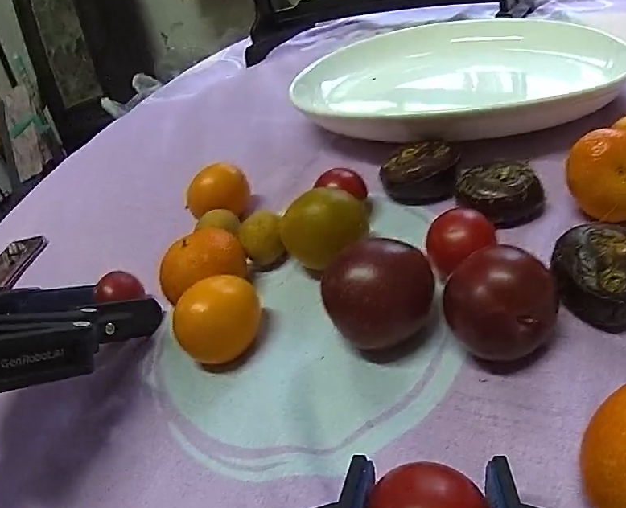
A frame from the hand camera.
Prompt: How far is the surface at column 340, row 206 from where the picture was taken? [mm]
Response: roughly 218 millimeters

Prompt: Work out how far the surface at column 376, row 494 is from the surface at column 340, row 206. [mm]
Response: roughly 136 millimeters

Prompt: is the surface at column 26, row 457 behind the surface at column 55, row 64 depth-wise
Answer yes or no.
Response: no

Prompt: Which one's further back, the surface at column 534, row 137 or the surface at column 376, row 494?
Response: the surface at column 534, row 137

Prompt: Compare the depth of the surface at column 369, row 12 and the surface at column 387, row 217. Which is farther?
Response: the surface at column 369, row 12

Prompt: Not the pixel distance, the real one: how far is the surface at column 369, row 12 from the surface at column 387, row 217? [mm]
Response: roughly 467 millimeters

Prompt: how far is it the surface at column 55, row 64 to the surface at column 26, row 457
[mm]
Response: roughly 1924 millimeters

